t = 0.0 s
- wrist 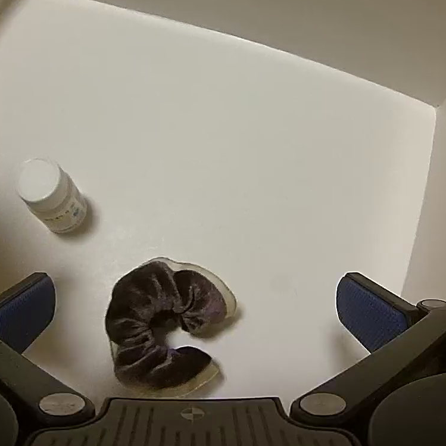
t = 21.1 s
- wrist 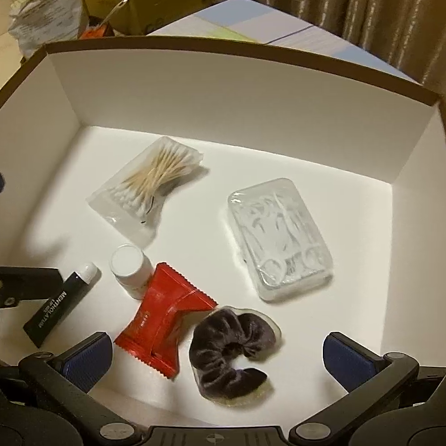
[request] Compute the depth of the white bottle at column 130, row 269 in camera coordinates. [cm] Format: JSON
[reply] {"answer_cm": 21.9}
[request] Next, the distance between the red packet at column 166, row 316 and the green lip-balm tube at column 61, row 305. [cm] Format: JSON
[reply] {"answer_cm": 9.3}
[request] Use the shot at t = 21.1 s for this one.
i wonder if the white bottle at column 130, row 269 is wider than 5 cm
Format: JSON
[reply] {"answer": false}
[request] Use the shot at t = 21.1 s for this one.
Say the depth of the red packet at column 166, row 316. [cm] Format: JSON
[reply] {"answer_cm": 22.3}
